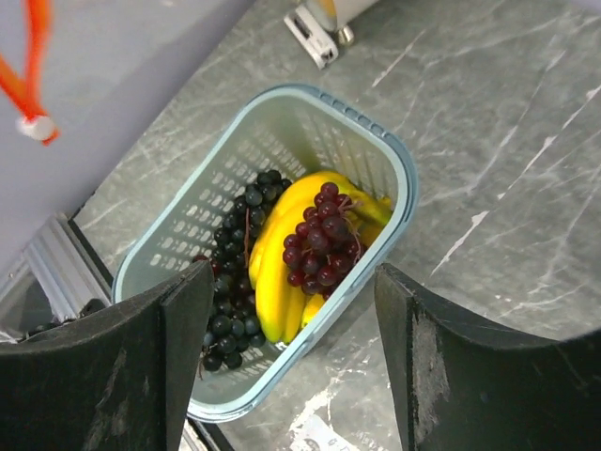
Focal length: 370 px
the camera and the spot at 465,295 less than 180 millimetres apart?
no
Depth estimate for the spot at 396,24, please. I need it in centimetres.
It's about 52.7 centimetres away.
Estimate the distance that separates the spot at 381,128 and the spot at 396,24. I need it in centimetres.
Approximately 30.2 centimetres.
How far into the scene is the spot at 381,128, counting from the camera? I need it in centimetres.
31.4 centimetres from the camera.
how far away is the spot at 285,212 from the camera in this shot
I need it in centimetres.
The depth is 40.8 centimetres.
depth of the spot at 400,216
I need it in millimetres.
It's roughly 292 millimetres from the lens.
